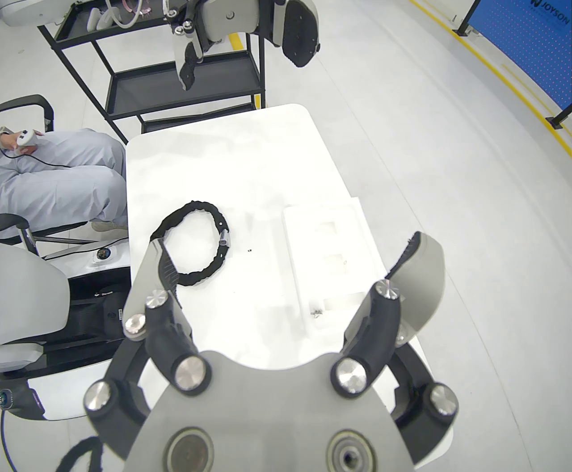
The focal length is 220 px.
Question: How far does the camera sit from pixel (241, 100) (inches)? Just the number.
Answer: 61.3

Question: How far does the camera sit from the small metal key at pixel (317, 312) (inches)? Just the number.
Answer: 17.7

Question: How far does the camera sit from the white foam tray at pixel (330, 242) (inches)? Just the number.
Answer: 20.3

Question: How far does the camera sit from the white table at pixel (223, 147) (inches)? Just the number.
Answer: 25.6

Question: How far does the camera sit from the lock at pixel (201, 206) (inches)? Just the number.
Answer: 21.6

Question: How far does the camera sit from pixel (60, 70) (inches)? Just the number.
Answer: 67.1

